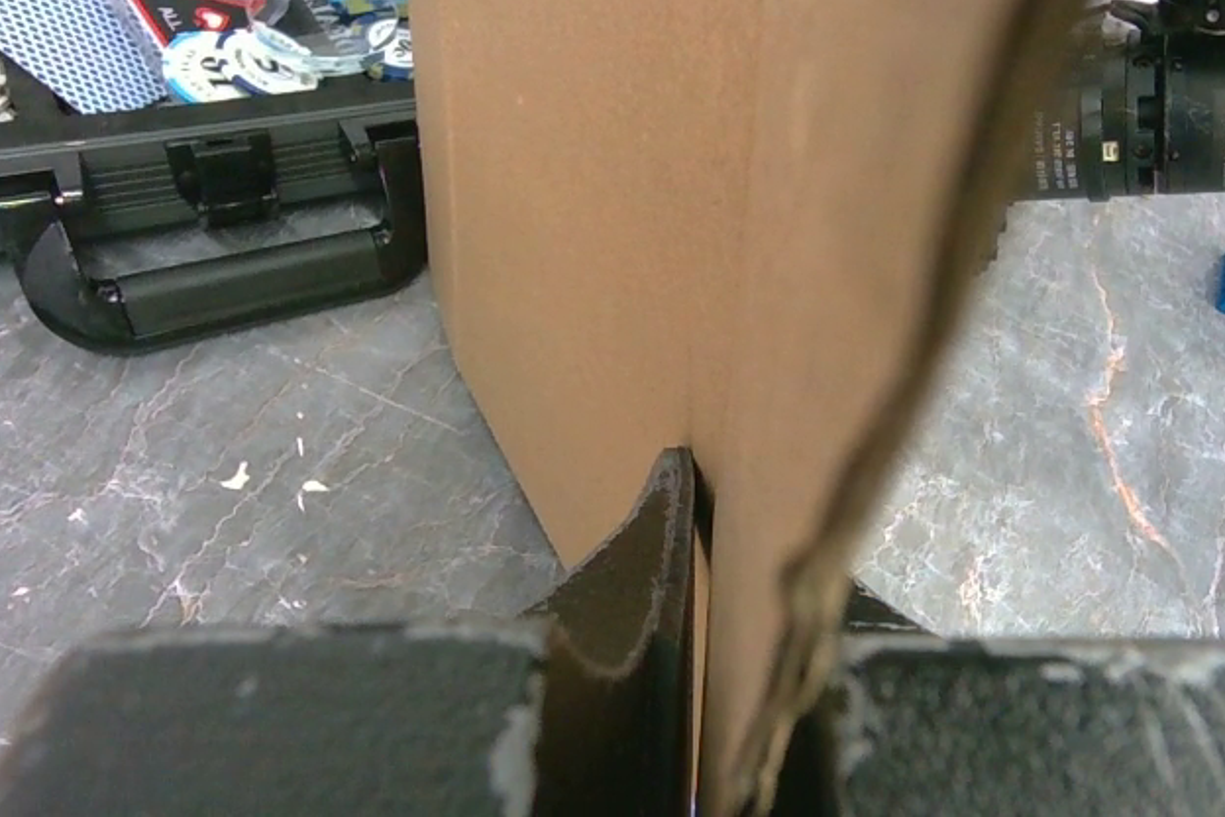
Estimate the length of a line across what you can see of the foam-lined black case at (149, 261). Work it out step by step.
Real size ≈ 8.6 cm
Edges: (146, 347), (155, 106)
Apparent size = √((155 - 146)² + (347 - 106)²) = 241 px
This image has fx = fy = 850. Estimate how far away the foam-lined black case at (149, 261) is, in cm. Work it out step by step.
Depth = focal length × real size / apparent size = 850 × 8.6 / 241 = 30.3 cm
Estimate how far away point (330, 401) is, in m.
0.319
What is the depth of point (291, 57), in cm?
33.6
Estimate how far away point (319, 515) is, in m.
0.294
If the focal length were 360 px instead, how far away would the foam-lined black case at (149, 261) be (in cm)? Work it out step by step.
Depth = focal length × real size / apparent size = 360 × 8.6 / 241 = 12.8 cm
